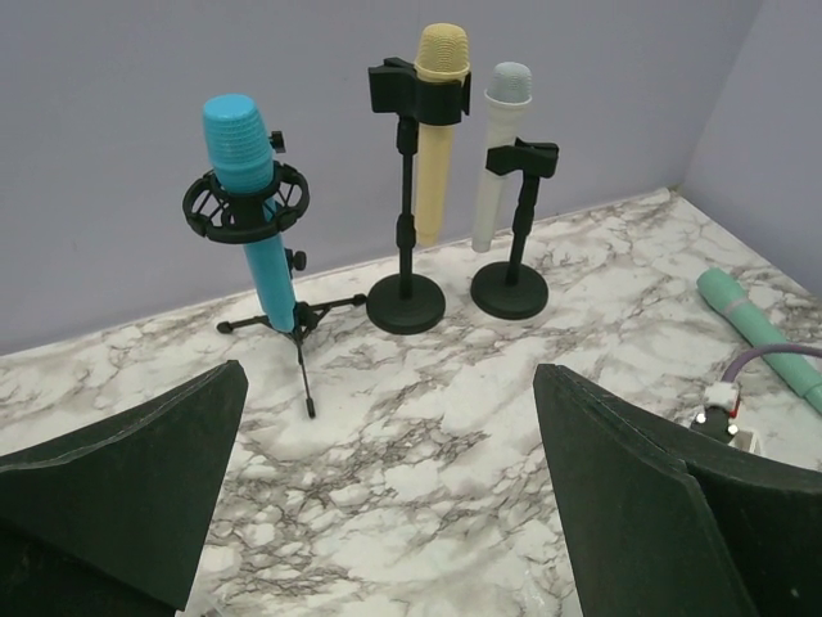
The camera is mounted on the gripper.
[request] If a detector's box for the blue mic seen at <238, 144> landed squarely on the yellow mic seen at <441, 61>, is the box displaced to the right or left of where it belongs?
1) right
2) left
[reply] 1)
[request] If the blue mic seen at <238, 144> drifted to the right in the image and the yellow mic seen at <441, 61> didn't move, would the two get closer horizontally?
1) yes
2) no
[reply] 1)
